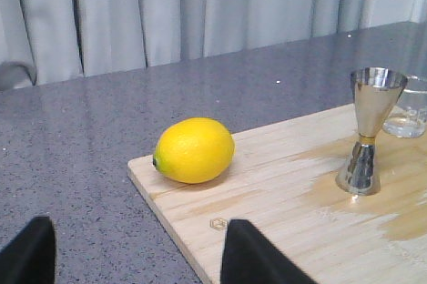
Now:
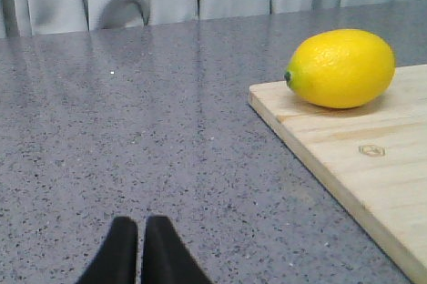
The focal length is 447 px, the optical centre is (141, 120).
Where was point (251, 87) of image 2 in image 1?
[129, 163]
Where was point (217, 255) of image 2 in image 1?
out of view
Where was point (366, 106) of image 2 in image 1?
[217, 178]
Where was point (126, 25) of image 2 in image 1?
[14, 87]
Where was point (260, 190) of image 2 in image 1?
[138, 270]
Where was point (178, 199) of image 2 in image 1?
out of view
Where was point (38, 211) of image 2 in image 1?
out of view
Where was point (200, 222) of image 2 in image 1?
out of view
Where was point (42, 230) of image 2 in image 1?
out of view
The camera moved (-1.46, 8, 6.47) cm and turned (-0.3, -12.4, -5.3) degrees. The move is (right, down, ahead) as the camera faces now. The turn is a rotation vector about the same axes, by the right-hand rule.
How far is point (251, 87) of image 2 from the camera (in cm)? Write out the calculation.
Match in image 1: (129, 163)
Lens distortion: small
Corrected for the turn = (129, 163) rotated by (0.3, 12.4, 5.3) degrees = (223, 165)
Parallax in y = 165 - 87 = 78 px
Pixels from centre = 165 - 120 = 45 px
Depth = (focal length · move down - pixels from centre · move ahead) / parallax = (447 · 8 - 45 · 6.47) / 78 = (3576 - 291.15) / 78 = 3284.85 / 78 = 42.1 cm
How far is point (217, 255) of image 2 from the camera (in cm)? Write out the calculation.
Match in image 1: out of view, so can't triangulate
Depth by eye ≈ 26.1 cm
